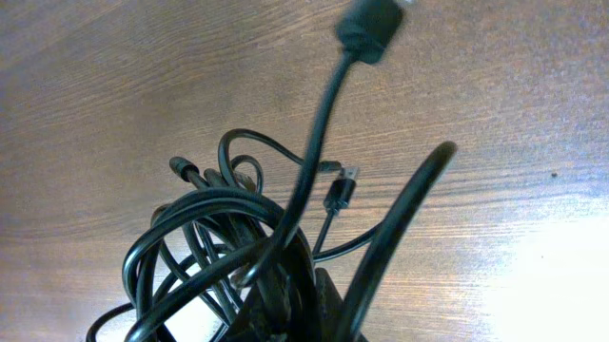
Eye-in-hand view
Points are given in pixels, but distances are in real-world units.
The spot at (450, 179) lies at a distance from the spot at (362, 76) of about 11.3 cm.
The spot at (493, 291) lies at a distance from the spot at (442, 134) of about 13.8 cm.
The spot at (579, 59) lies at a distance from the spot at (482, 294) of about 19.1 cm.
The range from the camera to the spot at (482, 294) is 25.9 cm.
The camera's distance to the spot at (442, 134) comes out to 24.9 cm.
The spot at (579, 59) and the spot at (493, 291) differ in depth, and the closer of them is the spot at (579, 59).
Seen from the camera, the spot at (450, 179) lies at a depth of 25.2 cm.
